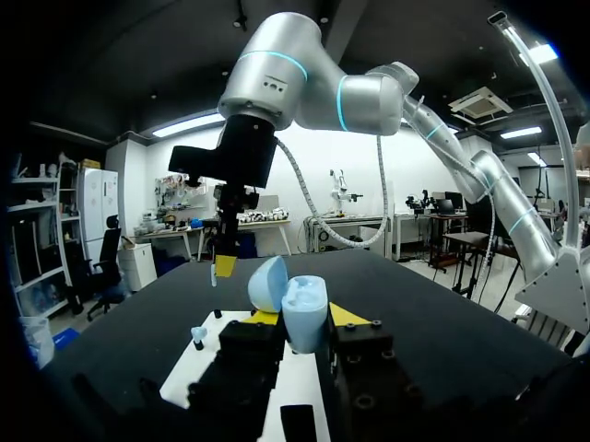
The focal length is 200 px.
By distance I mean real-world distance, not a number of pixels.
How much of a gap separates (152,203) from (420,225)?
508.3 cm

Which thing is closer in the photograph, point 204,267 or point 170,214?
point 204,267

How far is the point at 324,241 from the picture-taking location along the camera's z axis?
8.820 feet

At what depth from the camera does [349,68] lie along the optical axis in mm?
2264

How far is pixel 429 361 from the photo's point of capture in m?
0.146

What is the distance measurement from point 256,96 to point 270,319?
198 millimetres

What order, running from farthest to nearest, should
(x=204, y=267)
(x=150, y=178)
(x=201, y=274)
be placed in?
1. (x=150, y=178)
2. (x=204, y=267)
3. (x=201, y=274)

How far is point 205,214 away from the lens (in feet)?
9.503

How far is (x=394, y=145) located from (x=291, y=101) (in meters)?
3.615

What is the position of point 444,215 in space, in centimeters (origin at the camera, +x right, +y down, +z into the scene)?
(179.6, -21.1, 210.2)

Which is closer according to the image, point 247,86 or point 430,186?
point 247,86

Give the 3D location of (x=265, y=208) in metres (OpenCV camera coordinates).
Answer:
(-0.668, -0.360, 2.937)

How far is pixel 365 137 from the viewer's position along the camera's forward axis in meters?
3.032

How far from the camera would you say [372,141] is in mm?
3044

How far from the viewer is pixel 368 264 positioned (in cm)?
51.2

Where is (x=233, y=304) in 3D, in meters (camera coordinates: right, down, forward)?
(-0.137, 0.133, 0.322)

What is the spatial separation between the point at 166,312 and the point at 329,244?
100.73 inches

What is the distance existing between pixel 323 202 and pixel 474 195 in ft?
8.723

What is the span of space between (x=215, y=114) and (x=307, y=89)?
2.971 meters

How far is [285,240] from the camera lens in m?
2.561

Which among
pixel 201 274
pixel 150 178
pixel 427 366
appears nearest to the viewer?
pixel 427 366

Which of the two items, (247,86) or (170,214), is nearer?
(247,86)

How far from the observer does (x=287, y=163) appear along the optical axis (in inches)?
117.18
